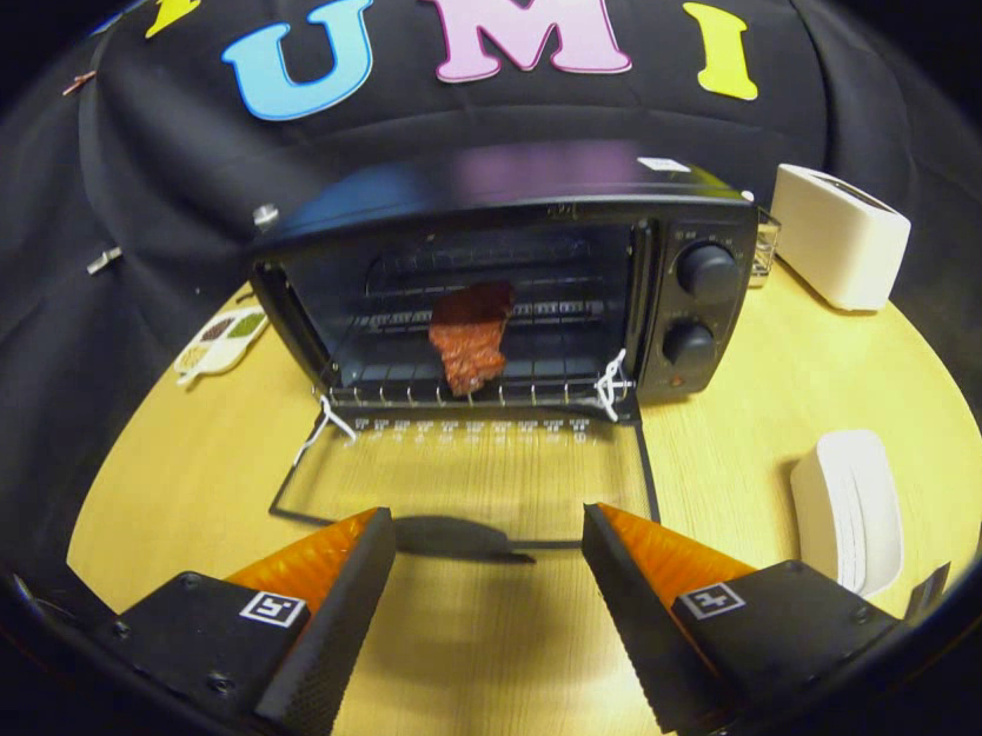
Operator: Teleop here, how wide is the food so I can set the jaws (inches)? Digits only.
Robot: 2.1
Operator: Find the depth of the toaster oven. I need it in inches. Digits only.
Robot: 13.0
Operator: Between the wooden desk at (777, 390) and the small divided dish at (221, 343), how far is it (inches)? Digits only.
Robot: 26.8
